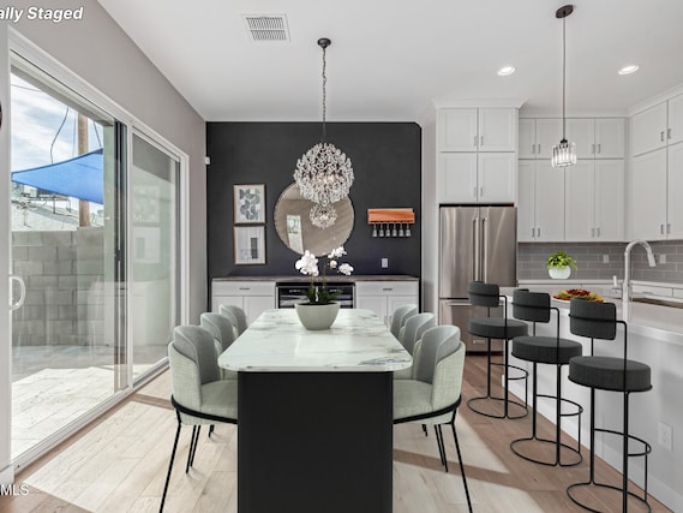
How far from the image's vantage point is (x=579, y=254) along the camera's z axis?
601 cm

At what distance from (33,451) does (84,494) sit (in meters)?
0.57

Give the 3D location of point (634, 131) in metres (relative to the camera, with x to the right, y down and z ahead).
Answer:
(3.61, -1.54, 5.60)

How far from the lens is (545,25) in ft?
11.5

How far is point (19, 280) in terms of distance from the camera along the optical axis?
89.2 inches

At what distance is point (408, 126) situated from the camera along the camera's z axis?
602 centimetres

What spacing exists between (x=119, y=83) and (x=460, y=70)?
308 cm

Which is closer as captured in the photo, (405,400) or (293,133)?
(405,400)

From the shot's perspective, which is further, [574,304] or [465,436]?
[465,436]

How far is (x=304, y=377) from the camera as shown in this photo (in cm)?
185

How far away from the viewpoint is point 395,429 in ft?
10.1

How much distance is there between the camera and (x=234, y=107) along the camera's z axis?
5.35 metres

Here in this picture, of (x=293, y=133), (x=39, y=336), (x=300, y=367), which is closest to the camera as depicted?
(x=300, y=367)

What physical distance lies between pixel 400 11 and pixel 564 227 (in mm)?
3669

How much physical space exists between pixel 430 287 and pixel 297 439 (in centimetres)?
397

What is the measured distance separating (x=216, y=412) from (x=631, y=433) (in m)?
2.20

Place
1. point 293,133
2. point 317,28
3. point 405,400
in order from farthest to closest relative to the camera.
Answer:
point 293,133
point 317,28
point 405,400

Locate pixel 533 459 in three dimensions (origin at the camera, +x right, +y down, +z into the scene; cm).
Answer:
(113, 120, 266)

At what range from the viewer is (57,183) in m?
2.75

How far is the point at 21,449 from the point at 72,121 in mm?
2061

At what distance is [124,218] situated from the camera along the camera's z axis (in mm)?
3573

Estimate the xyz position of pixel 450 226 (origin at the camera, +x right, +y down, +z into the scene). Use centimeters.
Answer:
(127, -35, 522)

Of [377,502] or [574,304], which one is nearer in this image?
[377,502]
